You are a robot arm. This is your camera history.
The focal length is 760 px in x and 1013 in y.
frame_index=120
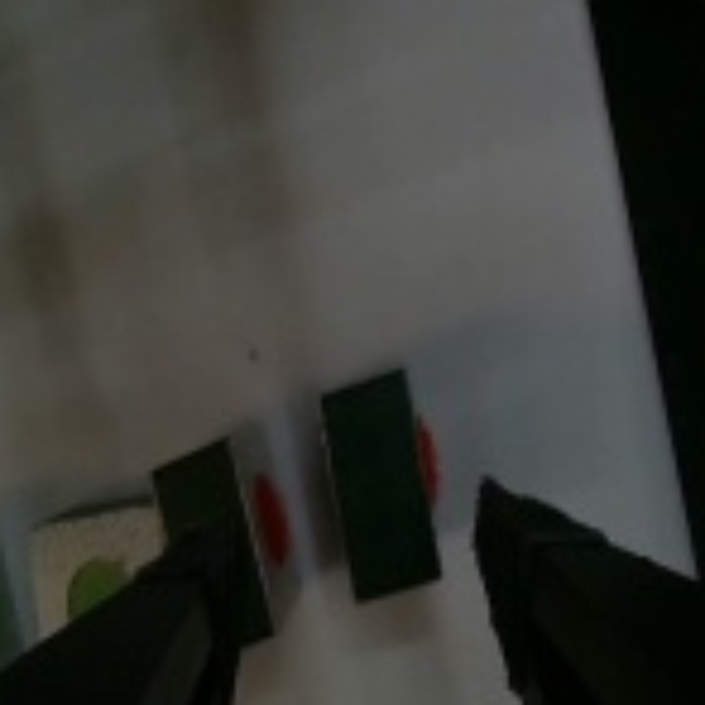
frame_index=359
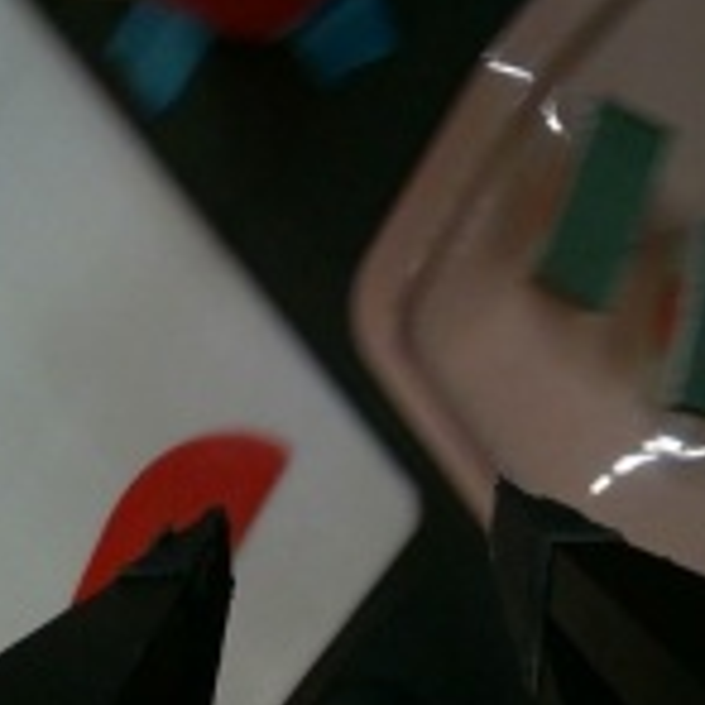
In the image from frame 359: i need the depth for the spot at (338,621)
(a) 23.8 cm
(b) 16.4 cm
a
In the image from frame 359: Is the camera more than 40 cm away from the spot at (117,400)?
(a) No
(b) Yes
a
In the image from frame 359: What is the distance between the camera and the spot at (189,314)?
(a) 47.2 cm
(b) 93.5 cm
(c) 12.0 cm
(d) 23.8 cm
d
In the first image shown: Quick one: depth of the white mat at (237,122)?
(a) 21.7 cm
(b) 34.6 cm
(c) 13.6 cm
a
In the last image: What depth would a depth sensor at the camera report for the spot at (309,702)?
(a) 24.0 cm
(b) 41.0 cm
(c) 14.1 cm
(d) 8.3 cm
a
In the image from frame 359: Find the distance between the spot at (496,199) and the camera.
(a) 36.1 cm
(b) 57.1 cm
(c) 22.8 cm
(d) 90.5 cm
c
